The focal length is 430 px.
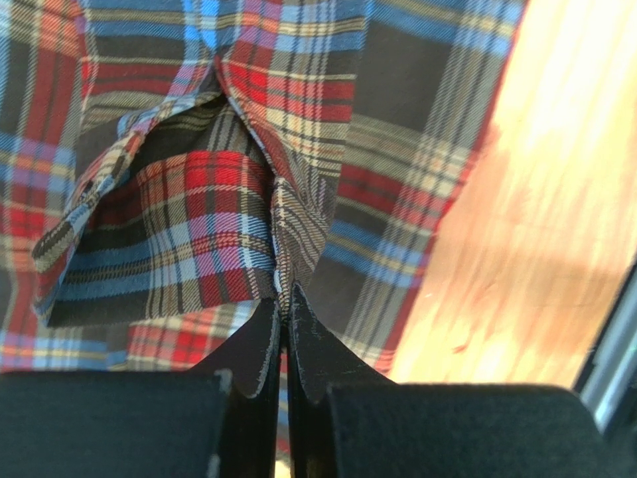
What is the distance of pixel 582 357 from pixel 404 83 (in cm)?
22.1

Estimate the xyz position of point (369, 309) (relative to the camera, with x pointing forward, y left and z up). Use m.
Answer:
(0.241, -0.028, -0.039)

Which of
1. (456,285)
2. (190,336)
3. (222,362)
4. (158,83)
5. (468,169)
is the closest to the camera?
(222,362)

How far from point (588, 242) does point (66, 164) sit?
0.971 ft

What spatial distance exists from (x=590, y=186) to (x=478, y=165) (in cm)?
6.9

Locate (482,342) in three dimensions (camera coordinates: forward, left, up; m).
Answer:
(0.282, -0.104, -0.066)

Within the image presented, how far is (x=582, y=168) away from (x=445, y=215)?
80 mm

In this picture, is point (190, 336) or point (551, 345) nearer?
point (190, 336)

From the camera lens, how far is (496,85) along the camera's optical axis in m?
0.21

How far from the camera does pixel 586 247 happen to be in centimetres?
26.8

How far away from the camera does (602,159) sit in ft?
0.82

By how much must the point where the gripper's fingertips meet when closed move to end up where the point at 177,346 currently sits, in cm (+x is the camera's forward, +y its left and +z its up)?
(9.4, 7.0, -4.1)

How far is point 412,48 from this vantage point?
0.20 metres

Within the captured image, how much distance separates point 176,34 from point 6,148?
10.0 centimetres

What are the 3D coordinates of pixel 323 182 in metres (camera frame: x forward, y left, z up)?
(0.219, -0.002, 0.028)

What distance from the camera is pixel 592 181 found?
0.25 m

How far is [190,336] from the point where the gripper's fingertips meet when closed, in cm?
11.8

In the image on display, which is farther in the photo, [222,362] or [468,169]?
[468,169]

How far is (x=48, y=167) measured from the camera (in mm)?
206

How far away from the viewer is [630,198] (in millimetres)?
260

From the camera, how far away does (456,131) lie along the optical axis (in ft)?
0.70

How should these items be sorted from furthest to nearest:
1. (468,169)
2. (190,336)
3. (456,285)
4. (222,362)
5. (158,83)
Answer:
(456,285), (190,336), (468,169), (158,83), (222,362)

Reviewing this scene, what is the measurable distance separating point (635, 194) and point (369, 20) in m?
0.19

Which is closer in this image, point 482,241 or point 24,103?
point 24,103

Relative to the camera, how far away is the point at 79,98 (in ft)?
0.66

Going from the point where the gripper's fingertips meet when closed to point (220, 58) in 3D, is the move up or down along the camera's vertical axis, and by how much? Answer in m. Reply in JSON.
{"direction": "up", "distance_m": 0.104}

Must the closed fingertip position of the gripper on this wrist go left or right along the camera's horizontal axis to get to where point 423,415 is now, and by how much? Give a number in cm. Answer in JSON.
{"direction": "right", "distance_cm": 1.9}
